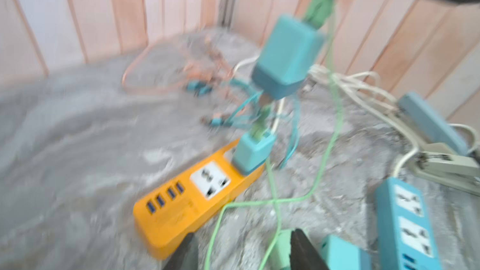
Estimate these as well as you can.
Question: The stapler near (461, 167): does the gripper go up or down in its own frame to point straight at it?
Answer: Down

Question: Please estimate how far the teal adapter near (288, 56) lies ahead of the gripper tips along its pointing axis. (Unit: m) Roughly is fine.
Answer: Approx. 0.08 meters

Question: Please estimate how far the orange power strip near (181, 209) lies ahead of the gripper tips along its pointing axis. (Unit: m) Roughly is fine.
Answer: Approx. 0.09 meters

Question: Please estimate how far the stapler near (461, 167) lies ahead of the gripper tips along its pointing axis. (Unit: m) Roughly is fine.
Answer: Approx. 0.21 meters

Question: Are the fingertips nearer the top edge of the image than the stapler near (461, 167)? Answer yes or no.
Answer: No

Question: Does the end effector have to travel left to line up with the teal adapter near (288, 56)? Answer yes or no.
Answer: No

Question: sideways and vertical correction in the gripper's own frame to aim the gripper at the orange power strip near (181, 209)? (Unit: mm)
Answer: 60 millimeters to the left, then 81 millimeters down

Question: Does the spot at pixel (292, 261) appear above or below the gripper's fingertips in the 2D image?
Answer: Below

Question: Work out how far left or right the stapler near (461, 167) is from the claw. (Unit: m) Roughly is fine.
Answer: 0.35 meters to the right

